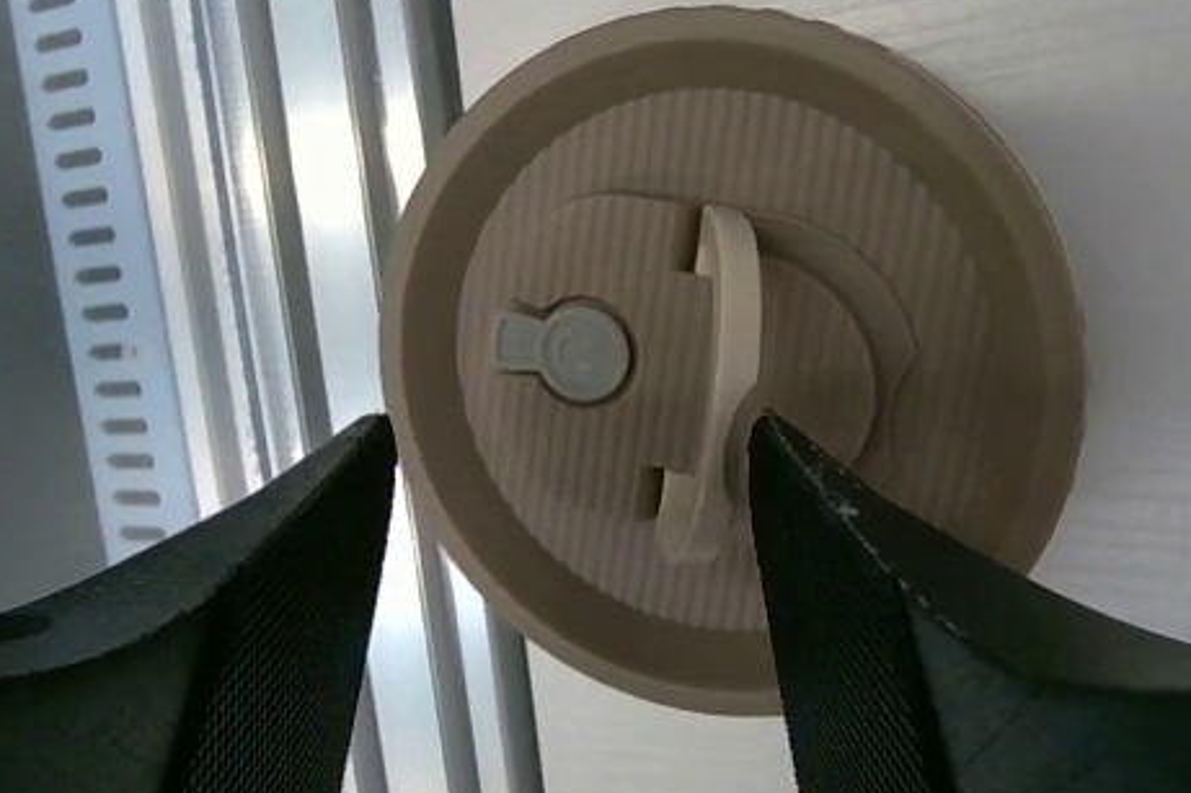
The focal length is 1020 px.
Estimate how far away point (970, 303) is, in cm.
14.8
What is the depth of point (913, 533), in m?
0.102
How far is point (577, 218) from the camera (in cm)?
16.5
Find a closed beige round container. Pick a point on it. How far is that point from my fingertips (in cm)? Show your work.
Where the fingertips would meet: pixel (566, 438), depth: about 14.9 cm
Closed beige round container: pixel (802, 138), depth: about 15.4 cm
Forward = object depth - fingertip depth = 15.4 - 14.9 = 0.5 cm
Right of the fingertips: about 3.6 cm
Down from the fingertips: about -4.5 cm
Distance = sqrt(forward^2 + right^2 + down^2) = sqrt(0.5^2 + 3.6^2 + (-4.5)^2) = 5.8 cm
